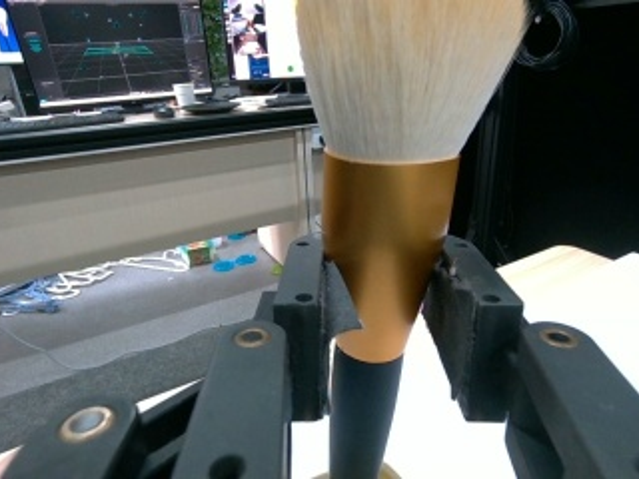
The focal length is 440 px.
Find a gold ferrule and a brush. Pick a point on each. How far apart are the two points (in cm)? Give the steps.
Gold ferrule: at (386, 198), depth ≈ 8.6 cm
Brush: at (406, 58), depth ≈ 7.4 cm
Gap across the image ≈ 2.3 cm
Depth gap = 8.6 − 7.4 = 1.2 cm
Straight-line distance = √(gap across the image² + depth gap²) = √(2.3² + 1.2²) = 2.6 cm
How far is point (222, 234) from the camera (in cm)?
156.3
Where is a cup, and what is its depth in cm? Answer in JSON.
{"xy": [182, 88], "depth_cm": 151.3}
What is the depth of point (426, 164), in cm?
8.5
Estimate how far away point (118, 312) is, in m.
1.690
